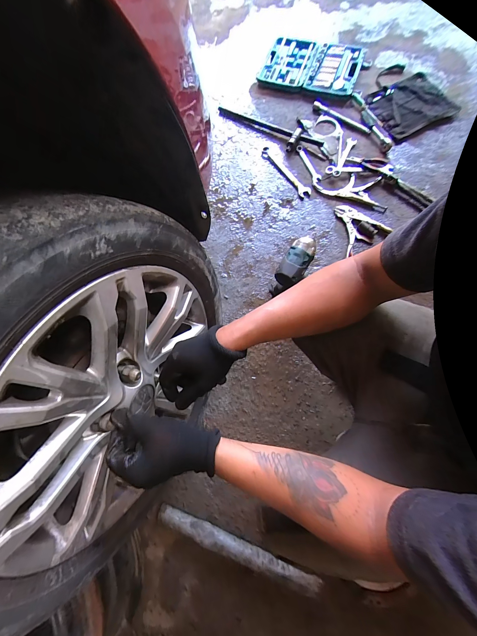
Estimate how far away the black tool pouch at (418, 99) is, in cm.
92.4
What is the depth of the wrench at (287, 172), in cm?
91.5
